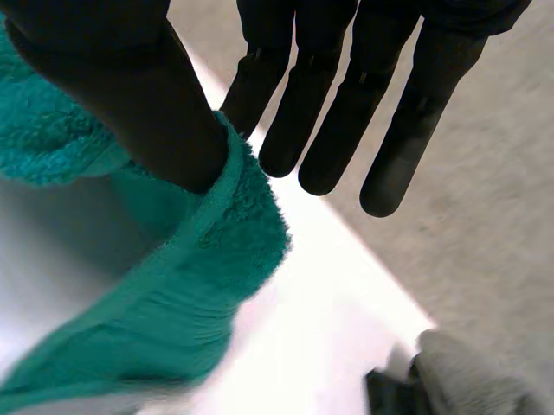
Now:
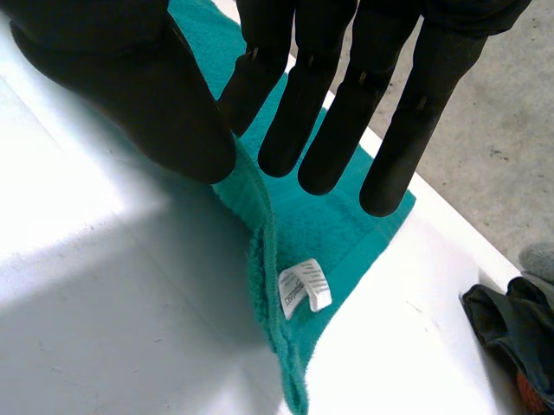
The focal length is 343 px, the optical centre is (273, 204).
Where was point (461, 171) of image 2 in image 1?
[396, 241]
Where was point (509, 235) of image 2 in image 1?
[434, 300]
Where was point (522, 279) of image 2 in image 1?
[420, 359]
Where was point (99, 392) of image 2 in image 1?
out of view
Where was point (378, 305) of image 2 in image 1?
[278, 397]
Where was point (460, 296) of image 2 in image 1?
[365, 375]
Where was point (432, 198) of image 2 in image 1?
[367, 266]
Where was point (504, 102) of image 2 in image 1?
[431, 187]
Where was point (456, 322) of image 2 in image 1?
[353, 403]
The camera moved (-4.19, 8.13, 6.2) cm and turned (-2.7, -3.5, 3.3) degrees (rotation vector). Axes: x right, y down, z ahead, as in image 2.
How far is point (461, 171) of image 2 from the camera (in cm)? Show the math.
Match in image 1: (396, 241)
Lens distortion: small
With the camera's turn undone = (396, 241) rotated by (2.7, 3.5, -3.3) degrees = (421, 218)
Parallax in y = 218 - 171 = 47 px
Pixels from centre = 218 - 204 = 14 px
Depth = (focal length * move down - pixels from centre * move ahead) / parallax = (343 * 8.13 - 14 * 6.2) / 47 = (2788.59 - 86.8) / 47 = 2701.79 / 47 = 57.5 cm
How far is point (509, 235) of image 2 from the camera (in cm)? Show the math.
Match in image 1: (434, 300)
Lens distortion: small
With the camera's turn undone = (434, 300) rotated by (2.7, 3.5, -3.3) degrees = (463, 275)
Parallax in x = 463 - 509 = -46 px
Pixels from centre = 463 - 273 = 190 px
Depth = (focal length * move right - pixels from centre * move ahead) / parallax = (343 * (-4.19) - 190 * 6.2) / (-46) = (-1437.17 - 1178) / (-46) = -2615.17 / (-46) = 56.9 cm
